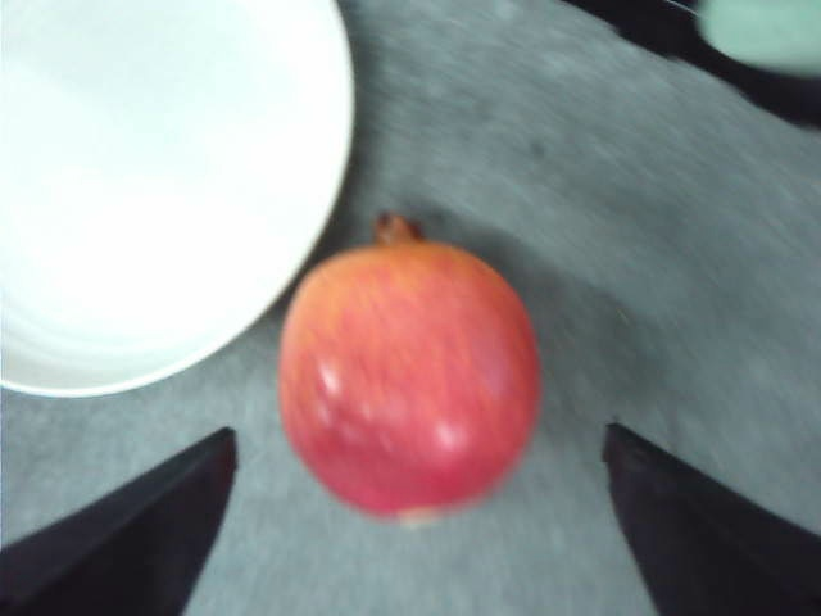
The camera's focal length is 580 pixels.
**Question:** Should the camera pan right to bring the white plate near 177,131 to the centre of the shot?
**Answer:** no

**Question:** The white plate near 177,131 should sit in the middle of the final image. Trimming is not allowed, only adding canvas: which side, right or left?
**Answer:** left

